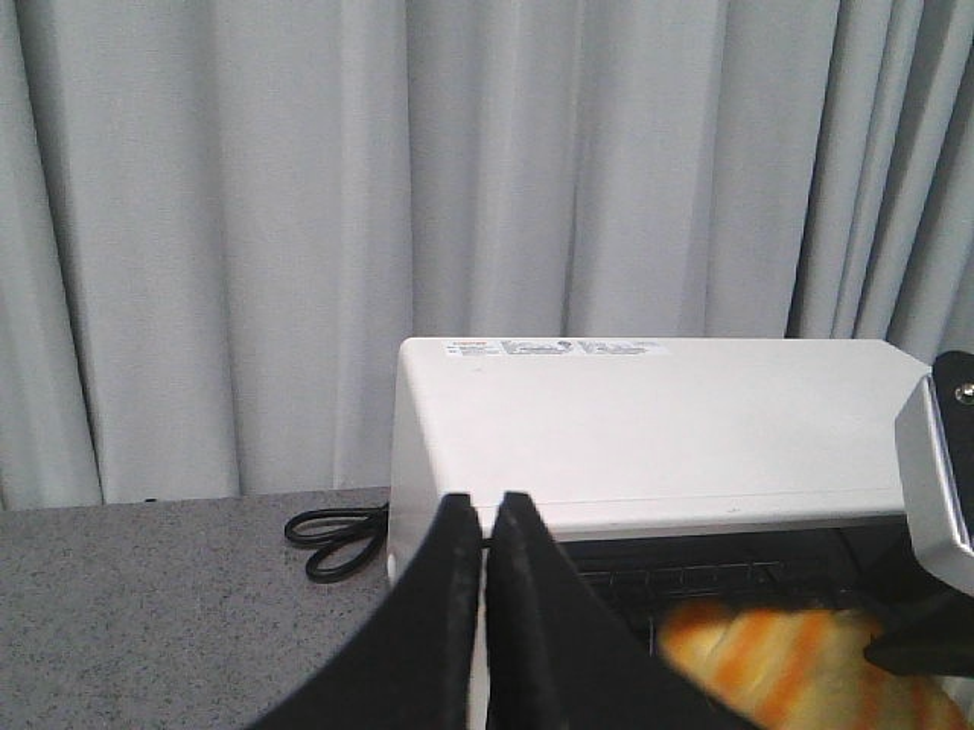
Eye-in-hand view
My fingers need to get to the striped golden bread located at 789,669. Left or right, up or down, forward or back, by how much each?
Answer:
14.2cm right, then 19.6cm down, then 17.5cm forward
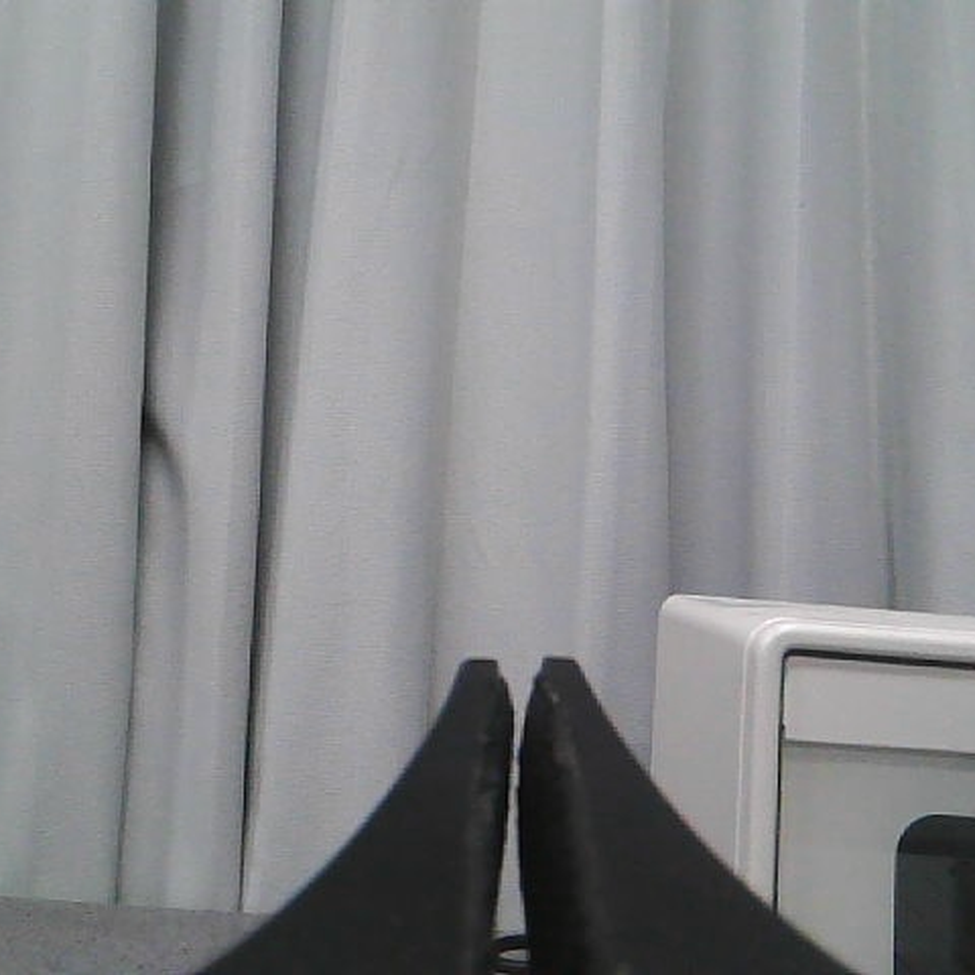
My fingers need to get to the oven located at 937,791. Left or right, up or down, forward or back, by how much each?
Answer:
11.9cm right, then 11.9cm down, then 13.4cm forward
